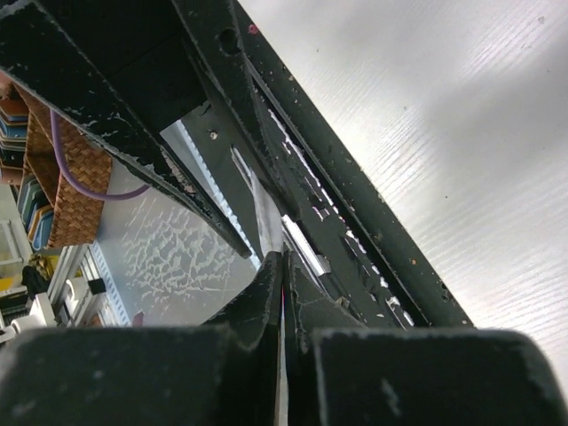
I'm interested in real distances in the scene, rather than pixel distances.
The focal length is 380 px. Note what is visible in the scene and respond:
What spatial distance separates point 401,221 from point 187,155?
11.46 inches

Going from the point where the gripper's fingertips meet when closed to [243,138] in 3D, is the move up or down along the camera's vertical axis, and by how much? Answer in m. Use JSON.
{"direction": "up", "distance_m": 0.047}

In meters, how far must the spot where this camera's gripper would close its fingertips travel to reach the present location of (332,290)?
0.217

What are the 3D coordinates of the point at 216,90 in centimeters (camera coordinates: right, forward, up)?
(-2.5, 14.6, 4.7)

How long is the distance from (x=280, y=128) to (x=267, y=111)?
0.081ft

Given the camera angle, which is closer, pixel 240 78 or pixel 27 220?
pixel 240 78

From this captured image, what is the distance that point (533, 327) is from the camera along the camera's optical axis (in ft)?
0.813

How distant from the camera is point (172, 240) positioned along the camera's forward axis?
526 millimetres

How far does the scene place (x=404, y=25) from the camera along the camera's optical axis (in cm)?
28.1

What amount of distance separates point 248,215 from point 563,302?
28.2 centimetres

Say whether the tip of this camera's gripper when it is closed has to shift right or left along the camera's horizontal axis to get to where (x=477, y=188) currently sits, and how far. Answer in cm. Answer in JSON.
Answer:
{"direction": "right", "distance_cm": 13.3}

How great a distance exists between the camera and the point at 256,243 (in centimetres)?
41.0

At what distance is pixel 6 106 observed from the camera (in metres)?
0.652

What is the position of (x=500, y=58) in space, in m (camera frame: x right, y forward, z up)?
(0.138, 0.241, 0.098)

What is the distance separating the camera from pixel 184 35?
0.145 m

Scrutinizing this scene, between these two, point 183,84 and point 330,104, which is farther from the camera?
point 330,104

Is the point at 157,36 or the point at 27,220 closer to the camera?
the point at 157,36

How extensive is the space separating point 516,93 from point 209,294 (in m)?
0.384

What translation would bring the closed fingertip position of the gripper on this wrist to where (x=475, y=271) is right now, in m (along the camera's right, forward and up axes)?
(0.136, 0.119, -0.024)

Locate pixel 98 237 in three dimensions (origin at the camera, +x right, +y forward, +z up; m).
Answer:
(-0.339, 0.699, -0.045)

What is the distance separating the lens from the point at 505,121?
9.61 inches

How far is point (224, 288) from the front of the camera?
460mm

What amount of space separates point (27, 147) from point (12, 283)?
3.779 m

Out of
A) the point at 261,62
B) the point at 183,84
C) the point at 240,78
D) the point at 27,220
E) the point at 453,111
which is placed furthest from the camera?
the point at 27,220

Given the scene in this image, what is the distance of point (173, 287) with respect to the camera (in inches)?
21.26

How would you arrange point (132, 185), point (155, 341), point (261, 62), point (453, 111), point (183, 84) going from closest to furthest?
point (155, 341) < point (183, 84) < point (453, 111) < point (261, 62) < point (132, 185)

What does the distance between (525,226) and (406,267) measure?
0.091 m
